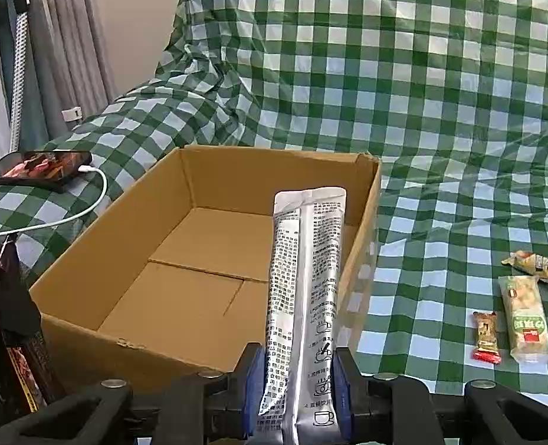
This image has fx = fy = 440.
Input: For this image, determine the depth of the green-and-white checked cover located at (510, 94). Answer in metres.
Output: It's about 0.671 m away.
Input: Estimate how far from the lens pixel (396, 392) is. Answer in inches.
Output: About 3.4 in from the camera.
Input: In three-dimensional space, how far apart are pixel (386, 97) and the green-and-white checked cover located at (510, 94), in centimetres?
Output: 22.7 cm
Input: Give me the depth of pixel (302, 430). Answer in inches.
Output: About 4.1 in from the camera.
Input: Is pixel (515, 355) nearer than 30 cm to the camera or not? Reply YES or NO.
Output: NO
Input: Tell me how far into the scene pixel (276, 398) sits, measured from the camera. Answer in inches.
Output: About 4.4 in from the camera.
